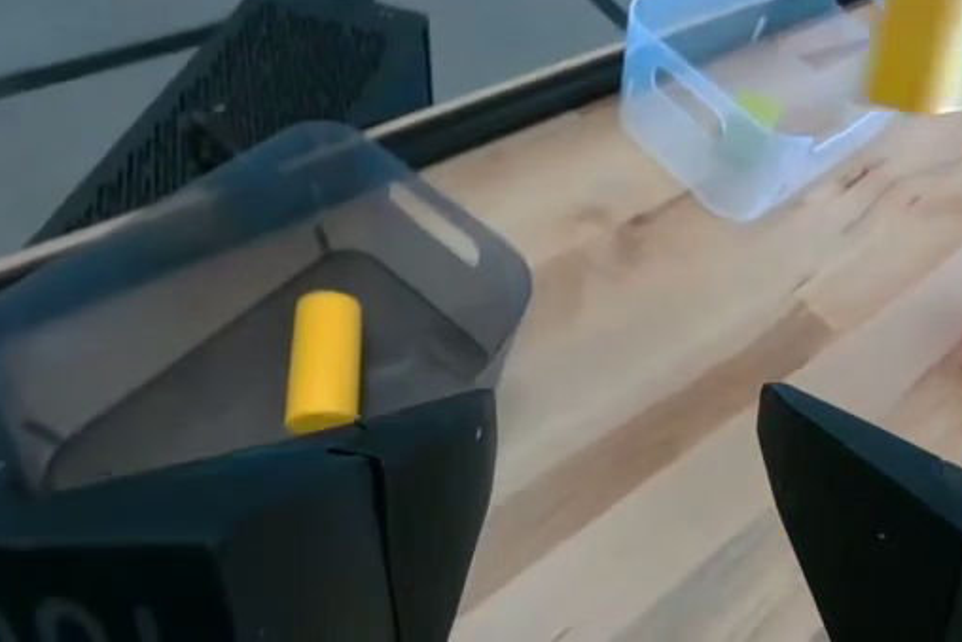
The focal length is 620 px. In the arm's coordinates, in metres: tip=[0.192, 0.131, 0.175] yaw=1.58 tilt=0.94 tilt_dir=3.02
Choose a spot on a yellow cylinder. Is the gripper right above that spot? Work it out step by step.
Yellow cylinder: pixel (322, 360)
Spot straight below the gripper: (521, 586)
Gap right in the image ≈ -0.095 m
Gap up in the image ≈ 0.085 m
Image right, in the arm's axes = (cos(yaw), sin(yaw)) = (cos(1.58), sin(1.58)) = (-0.009, 1.000)
Image up, in the arm's axes = (-sin(yaw), cos(yaw)) = (-1.000, -0.009)
Move = gap right × image right + gap up × image up = -0.095 × (-0.009, 1.000) + 0.085 × (-1.000, -0.009) = (-0.084, -0.096) m
New position = tip + move = (0.192, 0.131) + (-0.084, -0.096) = (0.108, 0.035) m
Distance to move = √((-0.084)² + (-0.096)²) = 0.128 m
Lined up (within 0.02 m)? 0.128 ≥ 0.02, so no
